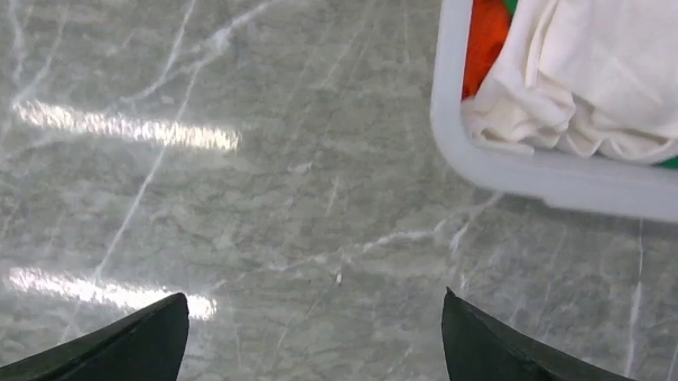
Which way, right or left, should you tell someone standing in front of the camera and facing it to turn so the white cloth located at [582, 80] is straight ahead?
left

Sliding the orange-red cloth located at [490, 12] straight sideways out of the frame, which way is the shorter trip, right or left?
right

